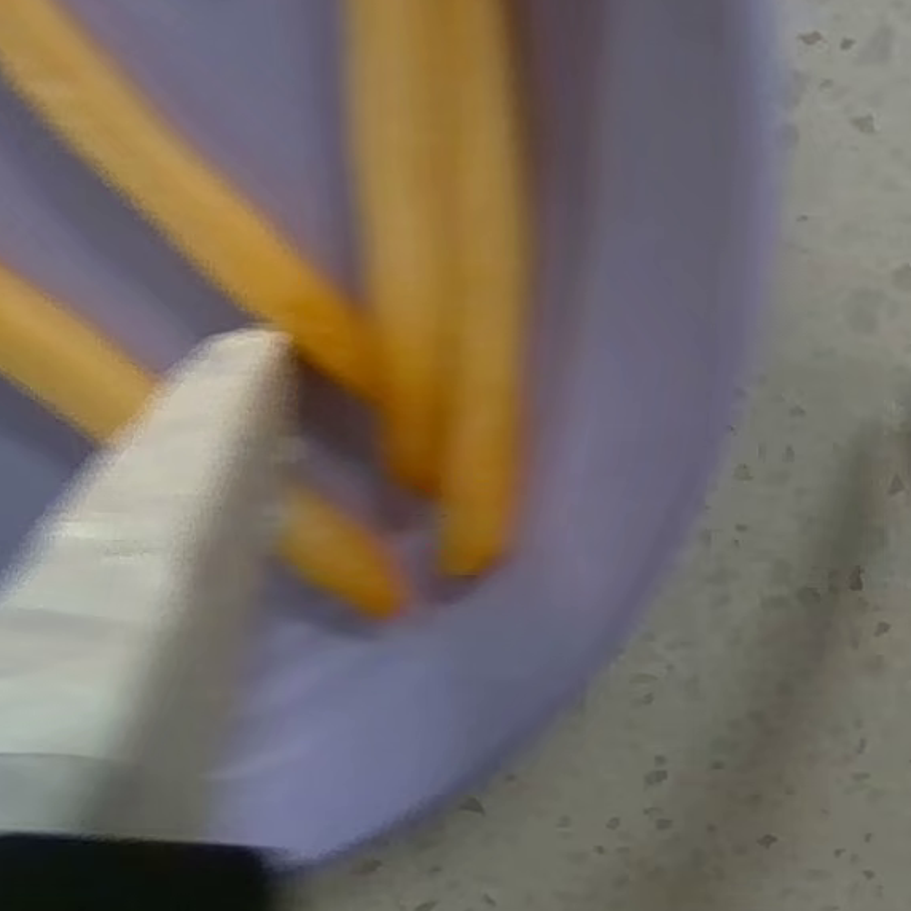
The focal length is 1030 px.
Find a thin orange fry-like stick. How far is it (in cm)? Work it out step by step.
Pixel: (483, 228)
Edges: (449, 214), (528, 212)
Size in the image = √((528 − 449)² + (214 − 212)²) = 79 px
Physical size ≈ 1.0 cm
Distance from the camera = focal length × physical size ÷ size in the image = 1030 × 1.0 ÷ 79 = 13.0 cm
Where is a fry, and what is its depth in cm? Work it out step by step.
Pixel: (51, 61)
Edges: (75, 151), (140, 92)
Size in the image = √((140 − 75)² + (151 − 92)²) = 88 px
Physical size ≈ 1.1 cm
Distance from the camera = focal length × physical size ÷ size in the image = 1030 × 1.1 ÷ 88 = 12.9 cm
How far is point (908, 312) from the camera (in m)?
0.132
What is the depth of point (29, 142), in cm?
13.0
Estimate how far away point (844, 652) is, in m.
0.159
